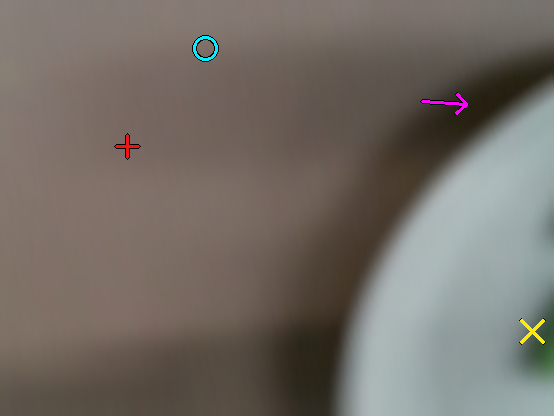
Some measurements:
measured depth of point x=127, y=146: 7.8 inches
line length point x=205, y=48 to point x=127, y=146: 1.3 inches
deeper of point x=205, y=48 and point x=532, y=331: point x=532, y=331
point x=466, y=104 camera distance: 8.3 inches
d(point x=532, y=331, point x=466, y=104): 2.9 inches
